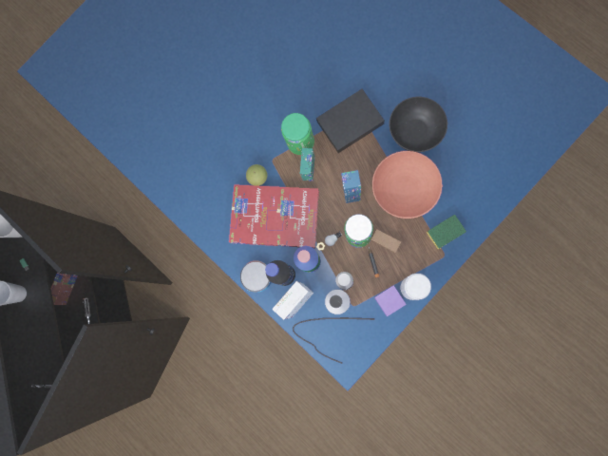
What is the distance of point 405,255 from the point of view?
4.773ft

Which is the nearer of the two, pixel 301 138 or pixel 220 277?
pixel 301 138

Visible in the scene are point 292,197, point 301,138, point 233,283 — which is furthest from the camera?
point 233,283

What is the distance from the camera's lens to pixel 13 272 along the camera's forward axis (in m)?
1.831

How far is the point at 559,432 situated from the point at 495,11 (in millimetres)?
1643

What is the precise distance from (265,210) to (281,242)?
10.1 centimetres

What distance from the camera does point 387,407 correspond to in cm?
223.8

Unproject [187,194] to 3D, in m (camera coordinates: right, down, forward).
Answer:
(-0.334, -0.097, 1.540)

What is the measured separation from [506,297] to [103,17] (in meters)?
1.844

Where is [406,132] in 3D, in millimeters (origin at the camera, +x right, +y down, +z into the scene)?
(285, -267, 1499)

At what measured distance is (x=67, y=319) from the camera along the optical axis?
2.101 m

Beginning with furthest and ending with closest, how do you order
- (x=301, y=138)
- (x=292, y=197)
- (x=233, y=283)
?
1. (x=233, y=283)
2. (x=292, y=197)
3. (x=301, y=138)

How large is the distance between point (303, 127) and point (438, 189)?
0.394 m

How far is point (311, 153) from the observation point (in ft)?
4.711

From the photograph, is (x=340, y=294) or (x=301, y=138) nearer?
(x=340, y=294)

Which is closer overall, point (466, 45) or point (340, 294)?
point (340, 294)

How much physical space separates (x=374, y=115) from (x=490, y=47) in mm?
385

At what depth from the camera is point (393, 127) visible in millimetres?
1482

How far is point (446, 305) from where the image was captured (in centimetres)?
227.2

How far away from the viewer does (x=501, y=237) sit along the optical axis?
228.8 centimetres

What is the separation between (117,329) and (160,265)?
770mm

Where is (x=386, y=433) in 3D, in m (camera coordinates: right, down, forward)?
(0.340, 0.852, 2.223)

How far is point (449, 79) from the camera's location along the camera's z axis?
4.960 feet
